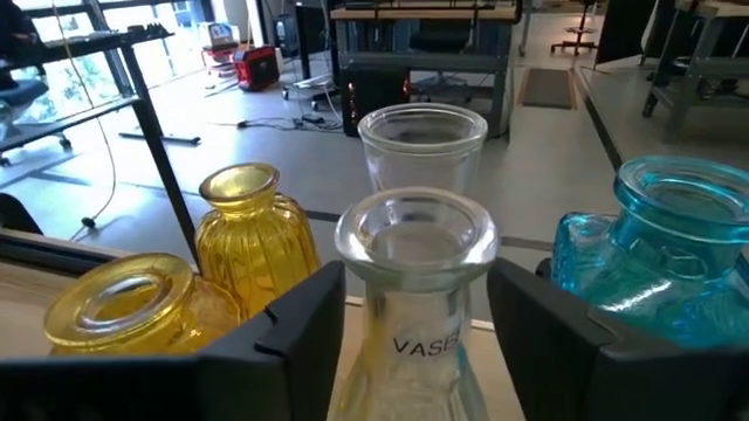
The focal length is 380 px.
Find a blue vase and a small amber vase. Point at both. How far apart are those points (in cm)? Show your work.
Blue vase: at (651, 262), depth ~ 12.7 cm
Small amber vase: at (253, 237), depth ~ 17.3 cm
Difference across the image ~ 14.9 cm
Depth difference = 17.3 - 12.7 = 4.6 cm
Straight-line distance = sqrt(difference across the image**2 + depth difference**2) = sqrt(14.9**2 + 4.6**2) = 15.6 cm
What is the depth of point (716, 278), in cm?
12.0
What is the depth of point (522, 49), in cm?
508.3
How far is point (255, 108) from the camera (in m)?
3.63
